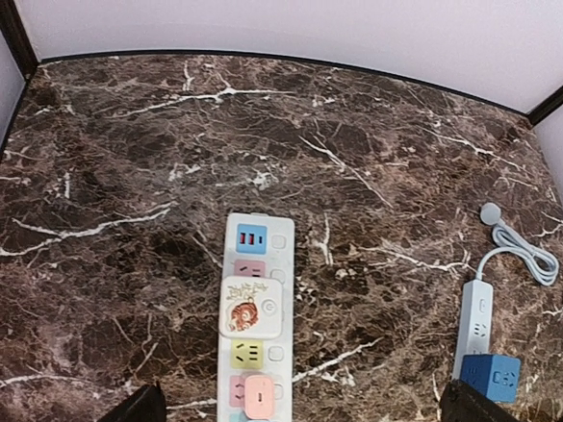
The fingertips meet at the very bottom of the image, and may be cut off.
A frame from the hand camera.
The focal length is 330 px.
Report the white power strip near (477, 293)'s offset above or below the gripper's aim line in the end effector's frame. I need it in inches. down by 6.7 inches
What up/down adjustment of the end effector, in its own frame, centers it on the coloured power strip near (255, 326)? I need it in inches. down by 4.1 inches
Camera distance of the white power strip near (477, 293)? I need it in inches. 16.9 inches
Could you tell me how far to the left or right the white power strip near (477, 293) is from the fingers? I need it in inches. right by 10.1 inches
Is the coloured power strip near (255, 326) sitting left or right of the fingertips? left
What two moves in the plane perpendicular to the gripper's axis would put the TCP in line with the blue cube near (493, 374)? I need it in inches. right by 9.1 inches, down by 8.1 inches
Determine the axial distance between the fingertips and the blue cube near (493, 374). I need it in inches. 6.7 inches
